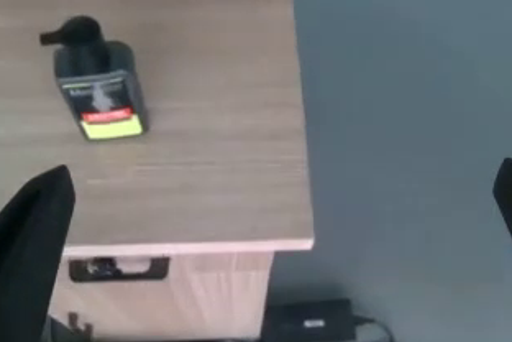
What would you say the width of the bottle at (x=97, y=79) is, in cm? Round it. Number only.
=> 6
